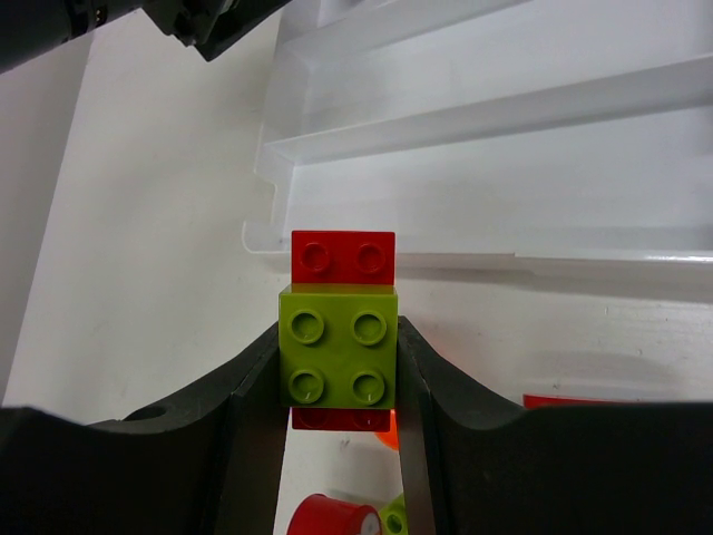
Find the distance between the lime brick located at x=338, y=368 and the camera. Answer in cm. 11.7 centimeters
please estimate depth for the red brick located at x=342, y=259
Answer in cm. 13.1 centimeters
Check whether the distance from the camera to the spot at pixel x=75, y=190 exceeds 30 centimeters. yes
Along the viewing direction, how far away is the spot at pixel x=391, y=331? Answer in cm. 11.6 centimeters
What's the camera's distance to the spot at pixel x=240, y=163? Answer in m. 0.376 meters
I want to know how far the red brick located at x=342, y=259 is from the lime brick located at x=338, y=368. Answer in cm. 3.3 centimeters
